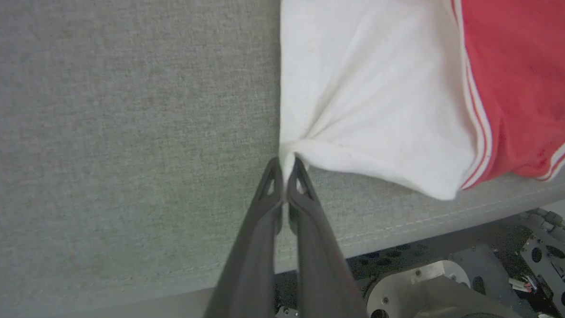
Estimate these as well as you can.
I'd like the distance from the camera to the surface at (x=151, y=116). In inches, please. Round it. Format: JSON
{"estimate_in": 4}

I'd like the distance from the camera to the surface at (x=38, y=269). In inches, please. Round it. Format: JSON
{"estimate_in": 4}

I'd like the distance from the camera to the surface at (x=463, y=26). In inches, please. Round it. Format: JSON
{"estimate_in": 5}

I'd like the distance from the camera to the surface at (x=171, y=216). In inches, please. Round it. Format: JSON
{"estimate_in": 5}

